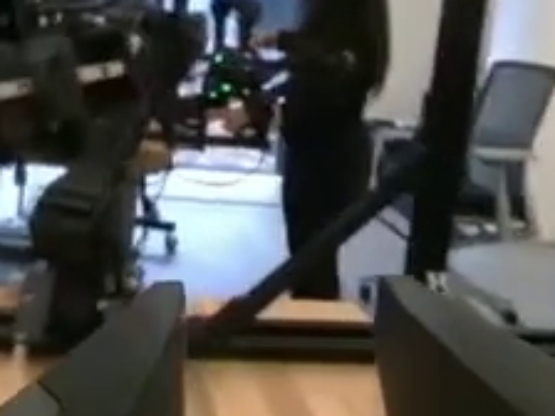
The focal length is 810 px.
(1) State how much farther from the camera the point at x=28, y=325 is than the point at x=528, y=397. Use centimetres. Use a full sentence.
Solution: The distance from the camera to the point at x=28, y=325 minus the distance to the point at x=528, y=397 comes out to 72.7 cm.
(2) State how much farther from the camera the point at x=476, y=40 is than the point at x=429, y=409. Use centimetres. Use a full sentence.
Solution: The distance from the camera to the point at x=476, y=40 minus the distance to the point at x=429, y=409 comes out to 74.5 cm.
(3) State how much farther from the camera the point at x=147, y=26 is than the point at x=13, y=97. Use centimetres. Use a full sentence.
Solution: The distance from the camera to the point at x=147, y=26 minus the distance to the point at x=13, y=97 comes out to 27.9 cm.
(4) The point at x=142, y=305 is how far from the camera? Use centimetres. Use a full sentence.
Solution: In this image, the depth of the point at x=142, y=305 is roughly 9.6 cm.
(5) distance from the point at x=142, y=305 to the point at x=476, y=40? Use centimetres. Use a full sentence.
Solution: The 3D distance between the point at x=142, y=305 and the point at x=476, y=40 comes to 79.0 cm.
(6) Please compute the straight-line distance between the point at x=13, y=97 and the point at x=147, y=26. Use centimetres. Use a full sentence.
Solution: The distance of the point at x=13, y=97 from the point at x=147, y=26 is about 30.5 cm.
